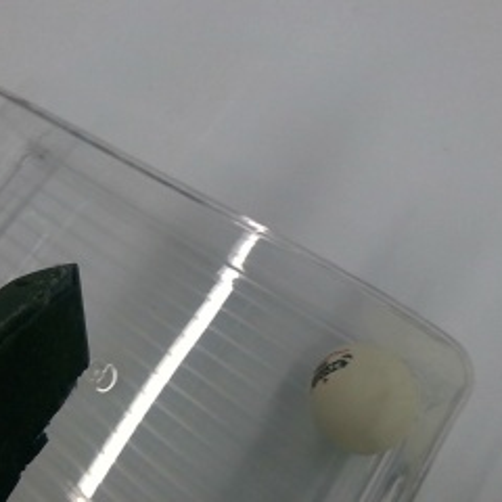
Q1. To grasp the white ball, what opening width is needed in millimeters? Answer in JSON.
A1. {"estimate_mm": 38}

Q2. What's the distance to the white ball from the camera position in millimeters? Answer in JSON.
A2. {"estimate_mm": 155}

